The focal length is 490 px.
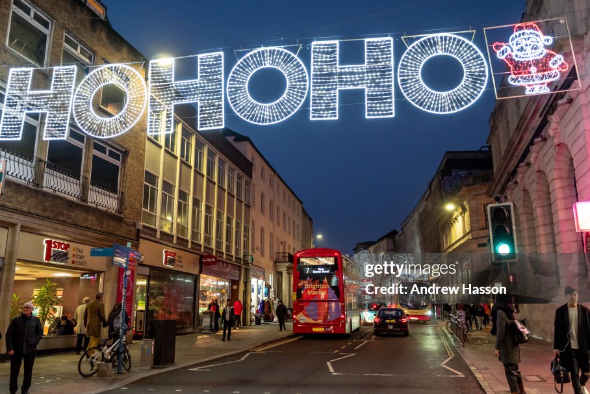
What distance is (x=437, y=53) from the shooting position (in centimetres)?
972

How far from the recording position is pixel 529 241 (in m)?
27.4

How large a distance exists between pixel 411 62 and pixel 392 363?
29.8ft

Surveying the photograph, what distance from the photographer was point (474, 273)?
54.5 m

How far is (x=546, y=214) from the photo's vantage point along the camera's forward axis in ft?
80.1

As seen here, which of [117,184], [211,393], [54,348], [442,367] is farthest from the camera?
[117,184]

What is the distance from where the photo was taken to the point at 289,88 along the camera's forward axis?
1004 cm

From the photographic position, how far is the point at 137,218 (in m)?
22.0

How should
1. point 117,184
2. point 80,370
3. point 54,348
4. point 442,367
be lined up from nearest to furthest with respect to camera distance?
point 80,370 < point 442,367 < point 54,348 < point 117,184

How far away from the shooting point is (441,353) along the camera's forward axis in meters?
17.7

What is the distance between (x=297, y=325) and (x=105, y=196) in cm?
1103

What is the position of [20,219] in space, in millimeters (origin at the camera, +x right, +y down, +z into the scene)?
(-8523, 696, 15004)

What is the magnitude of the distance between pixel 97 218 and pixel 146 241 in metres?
4.27

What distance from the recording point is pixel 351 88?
1027 centimetres

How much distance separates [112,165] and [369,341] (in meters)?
14.2

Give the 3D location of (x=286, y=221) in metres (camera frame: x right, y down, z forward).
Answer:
(-0.98, 2.68, 53.49)

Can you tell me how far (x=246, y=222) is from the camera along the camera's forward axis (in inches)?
1518

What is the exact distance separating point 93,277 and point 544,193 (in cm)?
2151

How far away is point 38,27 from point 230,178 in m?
19.8

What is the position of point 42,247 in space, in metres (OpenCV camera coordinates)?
(-8.43, 1.68, 16.13)

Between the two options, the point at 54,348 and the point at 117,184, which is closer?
the point at 54,348

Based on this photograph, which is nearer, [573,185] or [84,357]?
[84,357]

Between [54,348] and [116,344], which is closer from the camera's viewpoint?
[116,344]
